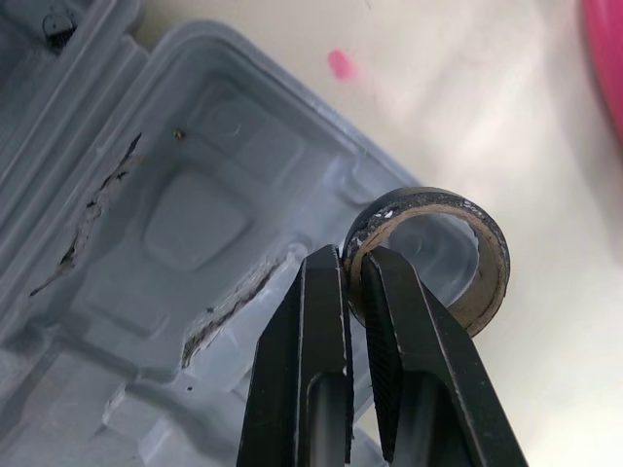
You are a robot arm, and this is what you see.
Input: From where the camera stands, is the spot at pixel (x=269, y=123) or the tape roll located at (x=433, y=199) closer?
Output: the tape roll located at (x=433, y=199)
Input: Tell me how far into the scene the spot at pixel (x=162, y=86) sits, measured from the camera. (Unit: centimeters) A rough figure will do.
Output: 10 cm
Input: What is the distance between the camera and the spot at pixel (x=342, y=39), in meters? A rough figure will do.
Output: 0.12 m
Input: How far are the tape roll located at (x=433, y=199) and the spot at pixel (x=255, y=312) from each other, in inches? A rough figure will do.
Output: 3 in
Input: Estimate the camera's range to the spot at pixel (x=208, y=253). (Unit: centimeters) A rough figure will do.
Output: 12 cm
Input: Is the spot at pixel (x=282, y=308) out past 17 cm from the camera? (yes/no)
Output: no
